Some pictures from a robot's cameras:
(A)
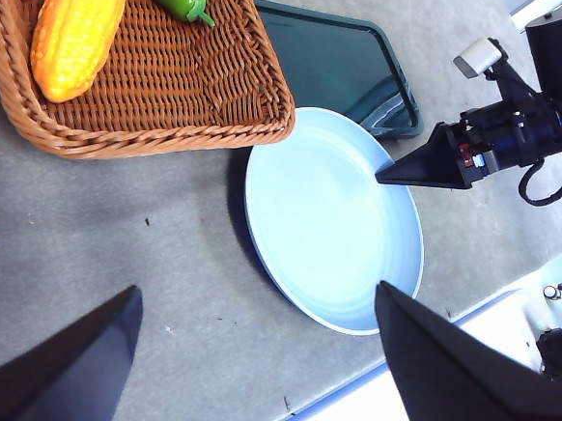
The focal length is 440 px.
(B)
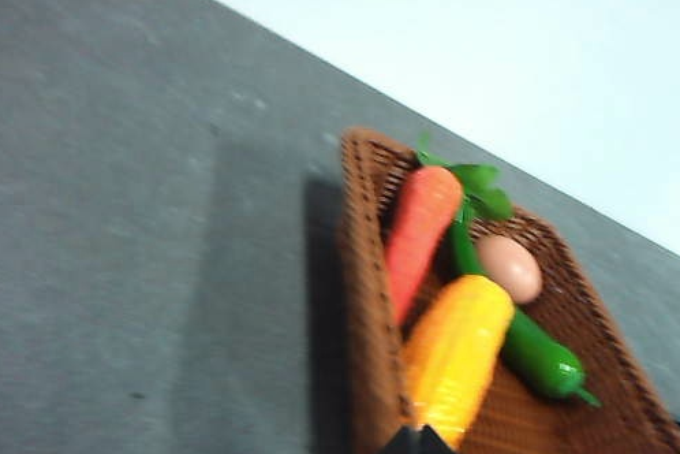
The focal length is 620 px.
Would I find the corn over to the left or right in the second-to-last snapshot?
left
